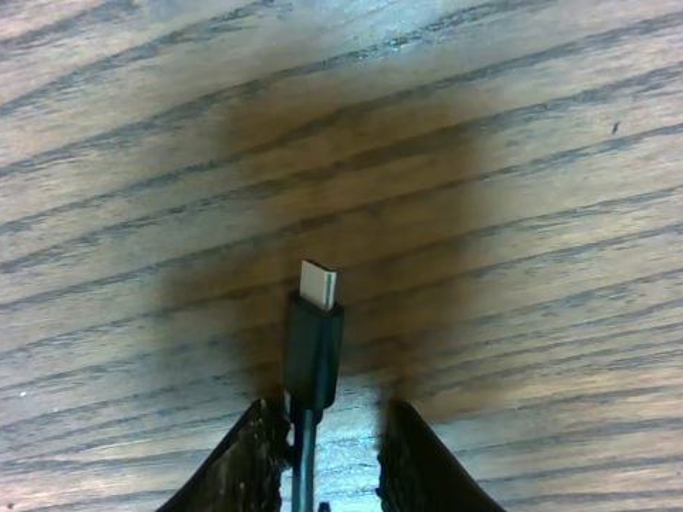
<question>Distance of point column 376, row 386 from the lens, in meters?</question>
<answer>Approximately 0.095 meters</answer>
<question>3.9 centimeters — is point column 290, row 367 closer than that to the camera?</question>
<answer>No</answer>
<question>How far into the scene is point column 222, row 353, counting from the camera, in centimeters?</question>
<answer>Approximately 9.5 centimeters</answer>
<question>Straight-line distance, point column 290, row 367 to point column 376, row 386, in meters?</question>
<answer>Approximately 0.019 meters</answer>
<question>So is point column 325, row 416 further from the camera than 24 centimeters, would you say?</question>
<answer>No</answer>
